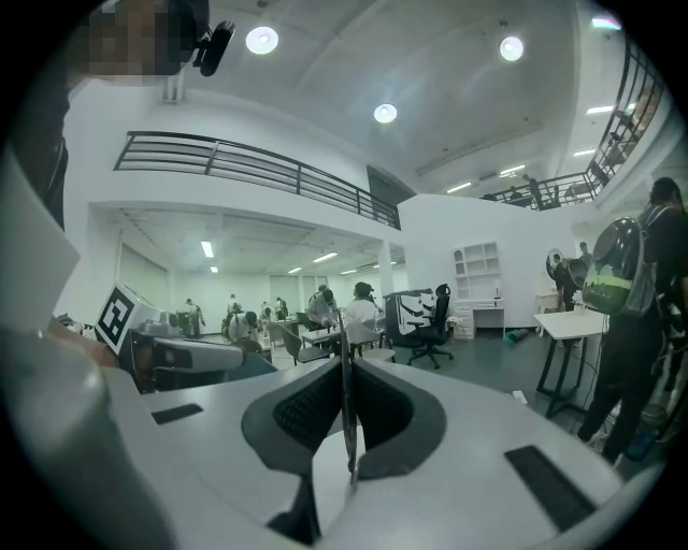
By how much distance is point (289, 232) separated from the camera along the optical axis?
368.2 cm

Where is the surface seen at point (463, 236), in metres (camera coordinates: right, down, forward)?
(2.942, -1.072, 3.491)

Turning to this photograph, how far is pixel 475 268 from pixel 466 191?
23.529ft

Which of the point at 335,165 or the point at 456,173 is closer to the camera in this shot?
the point at 335,165

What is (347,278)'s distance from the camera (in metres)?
8.862

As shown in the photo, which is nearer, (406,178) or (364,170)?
(364,170)

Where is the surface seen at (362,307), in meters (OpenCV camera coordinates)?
(0.235, 0.404, 2.288)

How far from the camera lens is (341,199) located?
3804 millimetres

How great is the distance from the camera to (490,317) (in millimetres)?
3063

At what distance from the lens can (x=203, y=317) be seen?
5320 millimetres

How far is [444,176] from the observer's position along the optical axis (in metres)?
6.600

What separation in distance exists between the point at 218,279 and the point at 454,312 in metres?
8.266

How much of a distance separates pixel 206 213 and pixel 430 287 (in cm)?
532.1

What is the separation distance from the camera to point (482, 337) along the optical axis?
291.9cm

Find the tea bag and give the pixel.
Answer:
[348, 424]

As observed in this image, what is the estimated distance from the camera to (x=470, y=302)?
305.1cm

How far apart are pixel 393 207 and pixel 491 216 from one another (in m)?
3.113

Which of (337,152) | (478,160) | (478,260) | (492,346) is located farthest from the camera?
(478,160)
